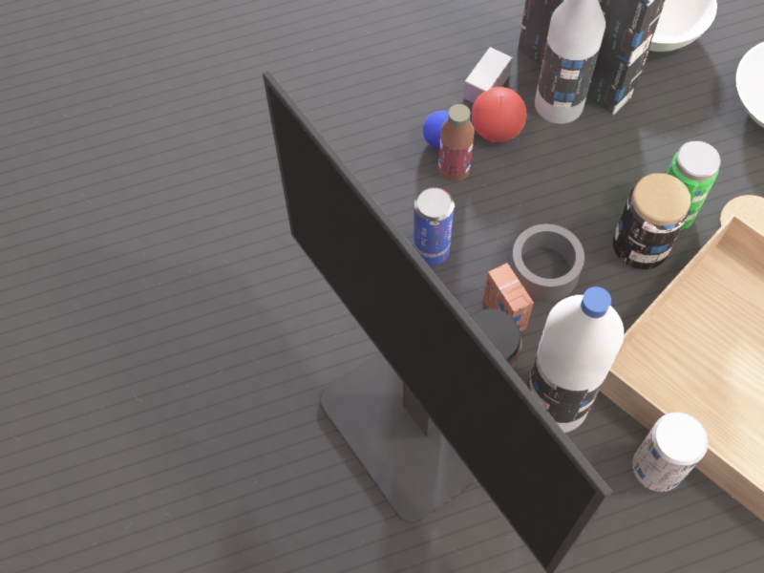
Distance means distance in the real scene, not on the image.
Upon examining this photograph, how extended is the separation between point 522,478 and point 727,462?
37.1cm

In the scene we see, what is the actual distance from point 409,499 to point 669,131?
2.318 ft

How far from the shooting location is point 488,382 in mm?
939

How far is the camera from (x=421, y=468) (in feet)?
4.308

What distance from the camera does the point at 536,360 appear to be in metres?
1.237

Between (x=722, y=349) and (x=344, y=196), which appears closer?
(x=344, y=196)

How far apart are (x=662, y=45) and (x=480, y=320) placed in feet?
1.924

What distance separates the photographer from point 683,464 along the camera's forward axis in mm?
1200

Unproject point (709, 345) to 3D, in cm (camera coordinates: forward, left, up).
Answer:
(139.5, -45.0, -8.1)

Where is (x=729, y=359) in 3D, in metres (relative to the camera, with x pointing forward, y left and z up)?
(1.385, -0.474, -0.100)

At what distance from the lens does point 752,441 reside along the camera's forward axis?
4.370ft

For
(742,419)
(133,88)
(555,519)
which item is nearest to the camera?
(555,519)

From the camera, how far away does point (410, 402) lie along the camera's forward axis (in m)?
1.305

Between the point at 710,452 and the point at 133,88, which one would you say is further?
the point at 133,88

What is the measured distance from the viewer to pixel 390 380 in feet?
4.491

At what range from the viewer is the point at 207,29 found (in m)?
1.664

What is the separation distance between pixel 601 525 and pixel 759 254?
45.3 centimetres

